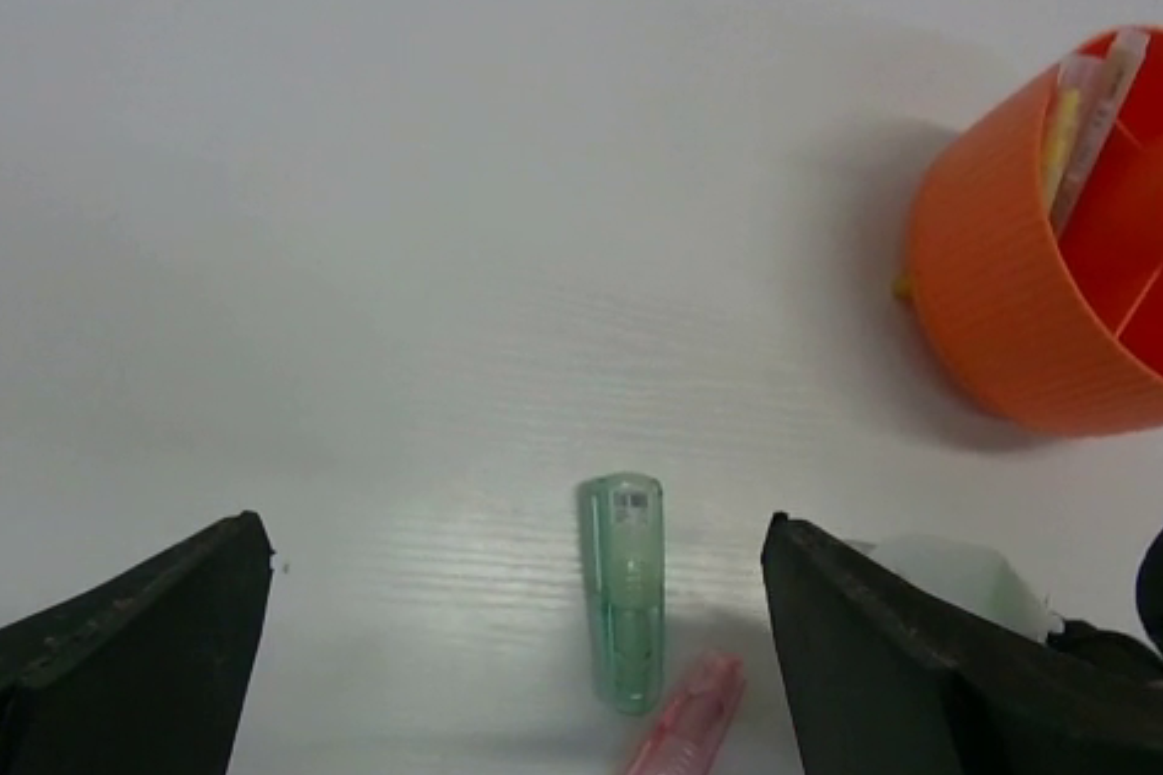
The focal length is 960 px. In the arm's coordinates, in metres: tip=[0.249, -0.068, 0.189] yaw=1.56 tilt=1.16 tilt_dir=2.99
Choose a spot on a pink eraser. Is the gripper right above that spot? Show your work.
Pink eraser: at (663, 766)
Spot straight below the gripper: (362, 616)
Error right in the image ≈ 0.104 m
Error up in the image ≈ -0.050 m
Image right, in the arm's axes = (cos(yaw), sin(yaw)) = (cos(1.56), sin(1.56)) = (0.011, 1.000)
Image up, in the arm's axes = (-sin(yaw), cos(yaw)) = (-1.000, 0.011)
Move = error right × image right + error up × image up = 0.104 × (0.011, 1.000) + (-0.050) × (-1.000, 0.011) = (0.051, 0.103) m
New position = tip + move = (0.249, -0.068) + (0.051, 0.103) = (0.300, 0.035) m
Distance to move = √(0.051² + 0.103²) = 0.115 m
Lined up (within 0.02 m)? 0.115 ≥ 0.02, so no
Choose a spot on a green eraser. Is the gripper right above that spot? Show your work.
Green eraser: at (624, 589)
Spot straight below the gripper: (362, 616)
Error right in the image ≈ 0.089 m
Error up in the image ≈ 0.010 m
Image right, in the arm's axes = (cos(yaw), sin(yaw)) = (cos(1.56), sin(1.56)) = (0.011, 1.000)
Image up, in the arm's axes = (-sin(yaw), cos(yaw)) = (-1.000, 0.011)
Move = error right × image right + error up × image up = 0.089 × (0.011, 1.000) + 0.010 × (-1.000, 0.011) = (-0.009, 0.089) m
New position = tip + move = (0.249, -0.068) + (-0.009, 0.089) = (0.240, 0.021) m
Distance to move = √((-0.009)² + 0.089²) = 0.089 m
Lined up (within 0.02 m)? 0.089 ≥ 0.02, so no
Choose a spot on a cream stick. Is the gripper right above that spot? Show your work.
Cream stick: at (1058, 136)
Spot straight below the gripper: (362, 616)
Error right in the image ≈ 0.227 m
Error up in the image ≈ 0.166 m
Image right, in the arm's axes = (cos(yaw), sin(yaw)) = (cos(1.56), sin(1.56)) = (0.011, 1.000)
Image up, in the arm's axes = (-sin(yaw), cos(yaw)) = (-1.000, 0.011)
Move = error right × image right + error up × image up = 0.227 × (0.011, 1.000) + 0.166 × (-1.000, 0.011) = (-0.164, 0.229) m
New position = tip + move = (0.249, -0.068) + (-0.164, 0.229) = (0.085, 0.161) m
Distance to move = √((-0.164)² + 0.229²) = 0.282 m
Lined up (within 0.02 m)? 0.282 ≥ 0.02, so no
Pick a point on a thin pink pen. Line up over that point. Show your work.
Thin pink pen: at (1107, 87)
Spot straight below the gripper: (362, 616)
Error right in the image ≈ 0.237 m
Error up in the image ≈ 0.179 m
Image right, in the arm's axes = (cos(yaw), sin(yaw)) = (cos(1.56), sin(1.56)) = (0.011, 1.000)
Image up, in the arm's axes = (-sin(yaw), cos(yaw)) = (-1.000, 0.011)
Move = error right × image right + error up × image up = 0.237 × (0.011, 1.000) + 0.179 × (-1.000, 0.011) = (-0.176, 0.239) m
New position = tip + move = (0.249, -0.068) + (-0.176, 0.239) = (0.073, 0.171) m
Distance to move = √((-0.176)² + 0.239²) = 0.297 m
Lined up to begin with (within 0.02 m)? 0.297 ≥ 0.02, so no
